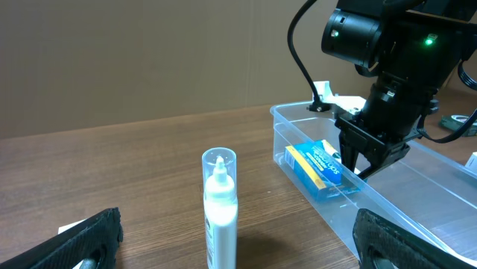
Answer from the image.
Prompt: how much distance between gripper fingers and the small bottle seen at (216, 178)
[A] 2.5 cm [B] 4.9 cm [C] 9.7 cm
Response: [C] 9.7 cm

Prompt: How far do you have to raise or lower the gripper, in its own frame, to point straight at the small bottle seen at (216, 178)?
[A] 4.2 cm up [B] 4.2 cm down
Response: [B] 4.2 cm down

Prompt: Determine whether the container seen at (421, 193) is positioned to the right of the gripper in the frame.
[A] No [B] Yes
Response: [B] Yes

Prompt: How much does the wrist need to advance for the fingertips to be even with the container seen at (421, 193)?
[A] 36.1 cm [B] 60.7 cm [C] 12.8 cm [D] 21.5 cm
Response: [D] 21.5 cm

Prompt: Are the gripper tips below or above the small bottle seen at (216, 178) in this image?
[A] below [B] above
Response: [A] below

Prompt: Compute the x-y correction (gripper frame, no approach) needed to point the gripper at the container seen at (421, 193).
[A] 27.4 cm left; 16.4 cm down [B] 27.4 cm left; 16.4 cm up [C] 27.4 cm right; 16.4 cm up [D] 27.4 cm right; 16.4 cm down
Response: [D] 27.4 cm right; 16.4 cm down

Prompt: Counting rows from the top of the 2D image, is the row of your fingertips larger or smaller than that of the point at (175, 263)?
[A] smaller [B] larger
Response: [A] smaller

